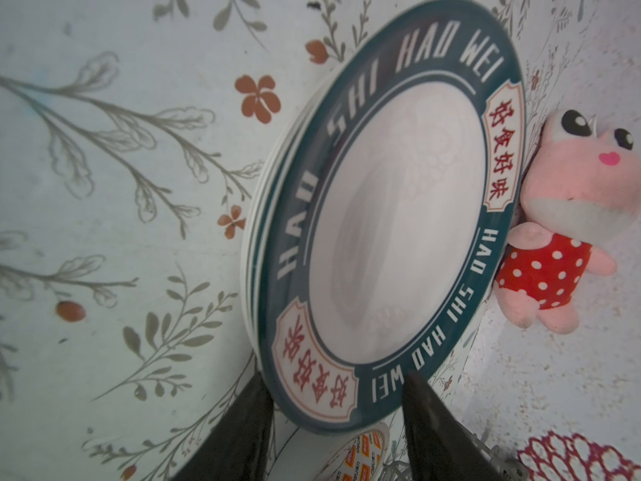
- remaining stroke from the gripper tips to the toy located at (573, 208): 0.167 m
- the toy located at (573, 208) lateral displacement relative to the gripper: right 0.219 m
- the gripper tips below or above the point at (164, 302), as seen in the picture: below
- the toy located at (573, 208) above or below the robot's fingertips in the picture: above
